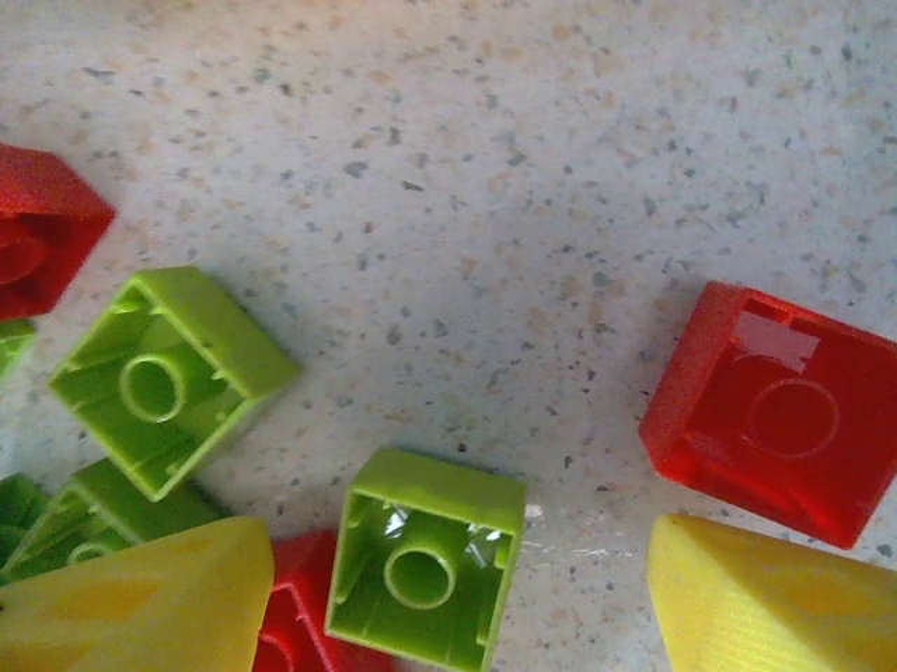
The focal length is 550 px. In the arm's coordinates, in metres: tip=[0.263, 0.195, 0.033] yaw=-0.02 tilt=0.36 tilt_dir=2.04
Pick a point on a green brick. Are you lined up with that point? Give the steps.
Green brick: pixel (101, 517)
Spot straight below the gripper: (464, 528)
Gap right in the image ≈ -0.079 m
Gap up in the image ≈ -0.006 m
Image right, in the arm's axes = (cos(yaw), sin(yaw)) = (cos(-0.02), sin(-0.02)) = (1.000, -0.020)
Image up, in the arm's axes = (-sin(yaw), cos(yaw)) = (0.020, 1.000)
Move = gap right × image right + gap up × image up = -0.079 × (1.000, -0.020) + (-0.006) × (0.020, 1.000) = (-0.079, -0.004) m
Goal = tip + move = (0.263, 0.195) + (-0.079, -0.004) = (0.184, 0.191) m
Length of the move = √((-0.079)² + (-0.004)²) = 0.079 m
Lined up (within 0.02 m)? 0.079 ≥ 0.02, so no
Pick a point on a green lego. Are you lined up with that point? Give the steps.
Green lego: pixel (175, 370)
Spot straight below the gripper: (464, 528)
Gap right in the image ≈ -0.053 m
Gap up in the image ≈ 0.028 m
Image right, in the arm's axes = (cos(yaw), sin(yaw)) = (cos(-0.02), sin(-0.02)) = (1.000, -0.020)
Image up, in the arm's axes = (-sin(yaw), cos(yaw)) = (0.020, 1.000)
Move = gap right × image right + gap up × image up = -0.053 × (1.000, -0.020) + 0.028 × (0.020, 1.000) = (-0.052, 0.029) m
Goal = tip + move = (0.263, 0.195) + (-0.052, 0.029) = (0.211, 0.224) m
Length of the move = √((-0.052)² + 0.029²) = 0.060 m
Lined up (within 0.02 m)? 0.060 ≥ 0.02, so no
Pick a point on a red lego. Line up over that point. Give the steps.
Red lego: pixel (771, 416)
Spot straight below the gripper: (464, 528)
Gap right in the image ≈ 0.049 m
Gap up in the image ≈ 0.023 m
Image right, in the arm's axes = (cos(yaw), sin(yaw)) = (cos(-0.02), sin(-0.02)) = (1.000, -0.020)
Image up, in the arm's axes = (-sin(yaw), cos(yaw)) = (0.020, 1.000)
Move = gap right × image right + gap up × image up = 0.049 × (1.000, -0.020) + 0.023 × (0.020, 1.000) = (0.049, 0.022) m
Goal = tip + move = (0.263, 0.195) + (0.049, 0.022) = (0.312, 0.217) m
Length of the move = √(0.049² + 0.022²) = 0.054 m
Already lined up (within 0.02 m)? 0.054 ≥ 0.02, so no
